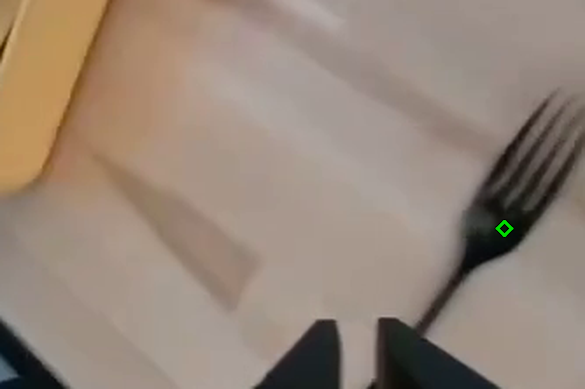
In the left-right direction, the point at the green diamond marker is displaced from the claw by 6 cm right.
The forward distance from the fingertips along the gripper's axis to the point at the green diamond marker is 10 cm.
